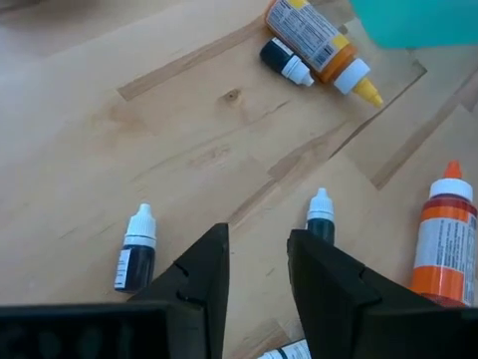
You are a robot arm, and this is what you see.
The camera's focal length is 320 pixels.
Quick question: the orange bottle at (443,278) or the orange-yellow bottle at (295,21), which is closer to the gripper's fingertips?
the orange bottle
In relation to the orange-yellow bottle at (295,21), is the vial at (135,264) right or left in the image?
left
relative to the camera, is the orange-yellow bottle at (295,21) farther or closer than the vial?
farther
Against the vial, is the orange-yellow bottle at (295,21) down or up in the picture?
up
